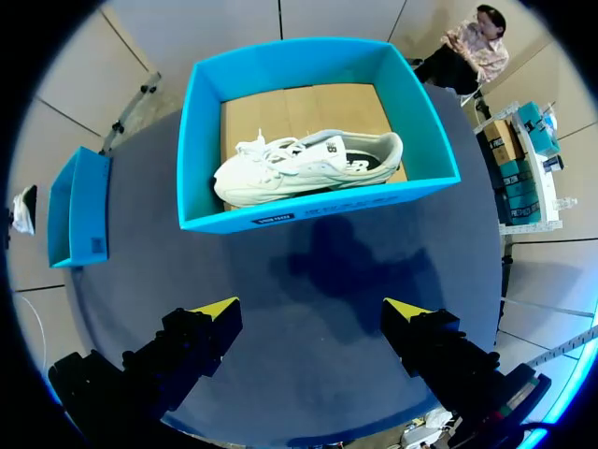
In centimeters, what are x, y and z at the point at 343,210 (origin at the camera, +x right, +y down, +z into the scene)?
(5.1, -3.1, 31.8)

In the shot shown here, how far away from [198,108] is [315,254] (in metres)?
0.32

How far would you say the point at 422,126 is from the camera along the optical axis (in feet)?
0.84

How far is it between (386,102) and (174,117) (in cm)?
50.5

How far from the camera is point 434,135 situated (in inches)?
9.26

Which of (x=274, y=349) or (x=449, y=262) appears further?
(x=449, y=262)

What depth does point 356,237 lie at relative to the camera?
1.122 ft

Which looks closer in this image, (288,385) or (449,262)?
(288,385)

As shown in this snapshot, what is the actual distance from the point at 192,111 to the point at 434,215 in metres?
0.48

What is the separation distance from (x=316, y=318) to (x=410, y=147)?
0.36 meters

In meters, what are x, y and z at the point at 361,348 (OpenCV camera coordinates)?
(0.097, 0.234, 0.330)

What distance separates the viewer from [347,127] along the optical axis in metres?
0.35

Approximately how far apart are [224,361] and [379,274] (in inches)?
14.40

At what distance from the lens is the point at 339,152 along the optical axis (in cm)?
23.3

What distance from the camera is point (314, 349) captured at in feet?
1.07

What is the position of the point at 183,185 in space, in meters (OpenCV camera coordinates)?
(-0.156, -0.054, 0.198)

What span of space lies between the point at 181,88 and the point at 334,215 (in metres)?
1.82

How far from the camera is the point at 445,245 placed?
34.9cm

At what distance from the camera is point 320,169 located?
0.23m

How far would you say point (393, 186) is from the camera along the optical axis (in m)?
0.21
